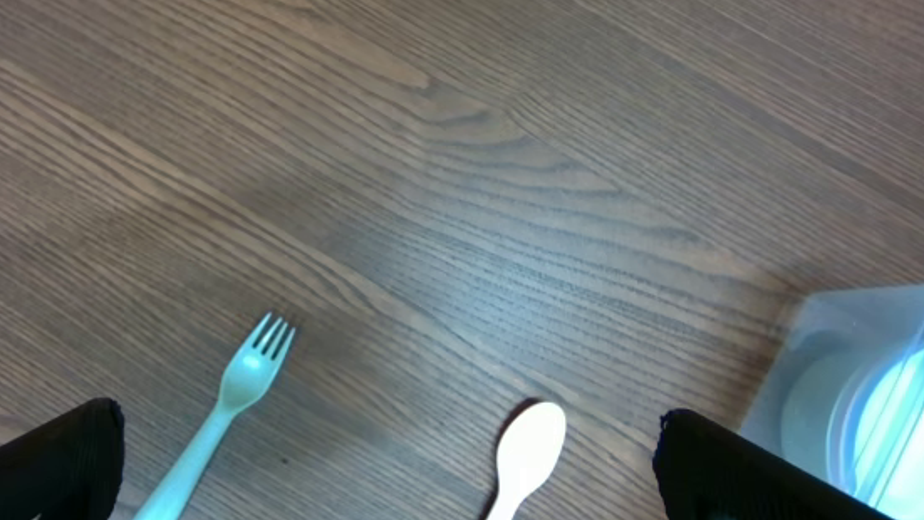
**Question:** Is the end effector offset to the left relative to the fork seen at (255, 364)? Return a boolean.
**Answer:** False

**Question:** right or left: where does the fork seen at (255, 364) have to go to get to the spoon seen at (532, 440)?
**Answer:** right

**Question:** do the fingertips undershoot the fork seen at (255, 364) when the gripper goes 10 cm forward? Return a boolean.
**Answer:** True

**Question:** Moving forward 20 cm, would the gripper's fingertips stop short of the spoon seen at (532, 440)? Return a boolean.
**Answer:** False

